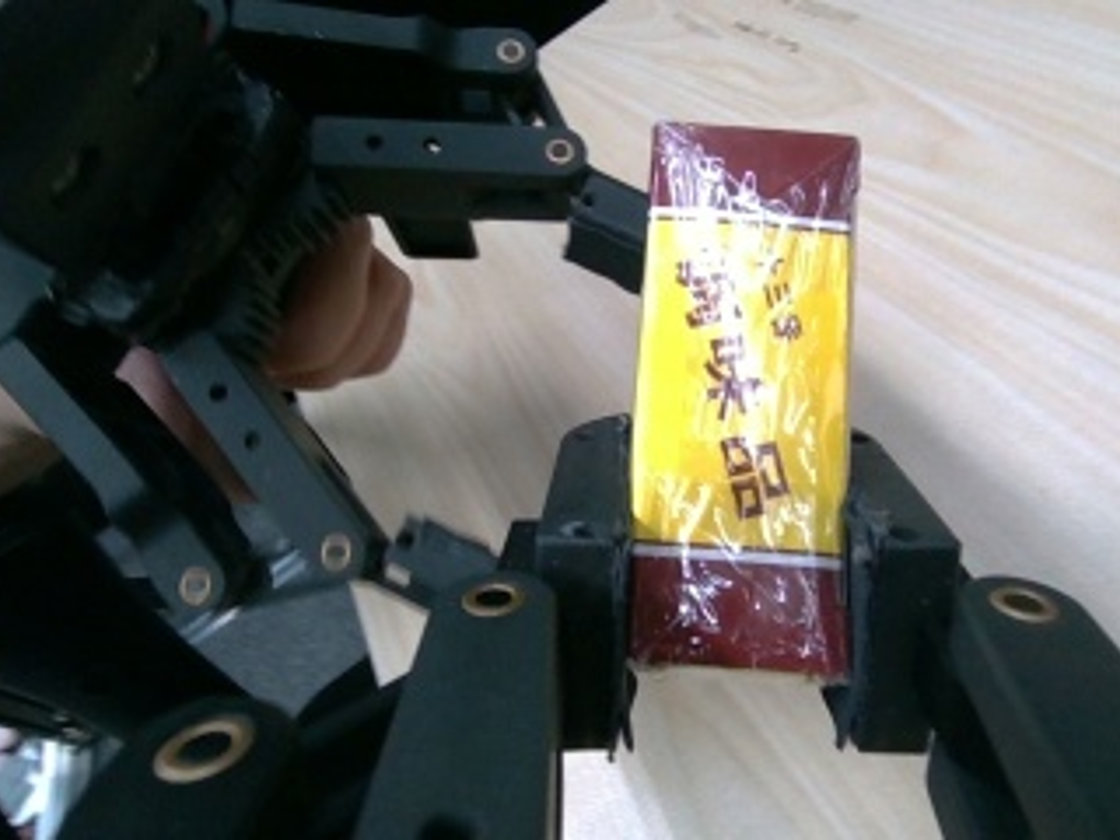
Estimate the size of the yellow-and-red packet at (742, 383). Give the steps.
Physical size ≈ 6.4 cm
Endpoints: (736, 668), (748, 132)
Size in pixels = √((748 − 736)² + (668 − 132)²) = 536 px
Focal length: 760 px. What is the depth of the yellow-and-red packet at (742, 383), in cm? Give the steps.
Distance = focal length × physical size ÷ size in pixels = 760 × 6.4 ÷ 536 = 9.1 cm
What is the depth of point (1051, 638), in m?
0.065
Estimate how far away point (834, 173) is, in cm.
9.4
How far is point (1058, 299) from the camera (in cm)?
20.7
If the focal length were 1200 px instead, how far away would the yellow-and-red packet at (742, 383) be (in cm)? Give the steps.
Distance = focal length × physical size ÷ size in pixels = 1200 × 6.4 ÷ 536 = 14.3 cm
